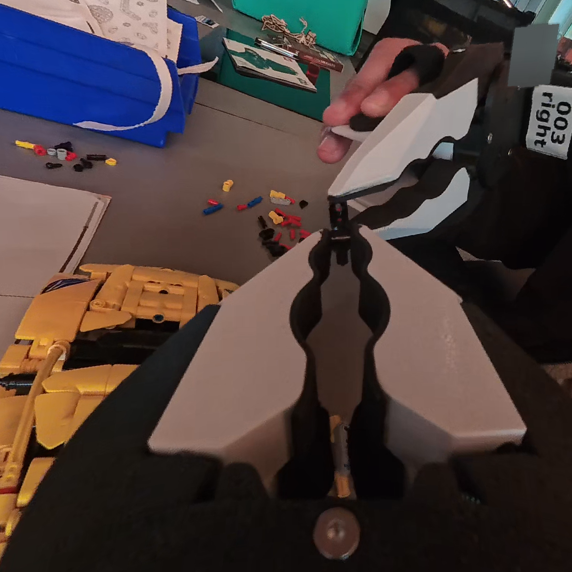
| deeper of the blue bin near (13, 56) and the partly built yellow car near (102, 328) | The blue bin |
| farther from viewpoint point (405, 53) vs point (536, 421) | Point (405, 53) |
| range to point (435, 26) | 1094 millimeters |
| Euclidean the partly built yellow car near (102, 328)–the blue bin near (13, 56) | 309 millimeters |
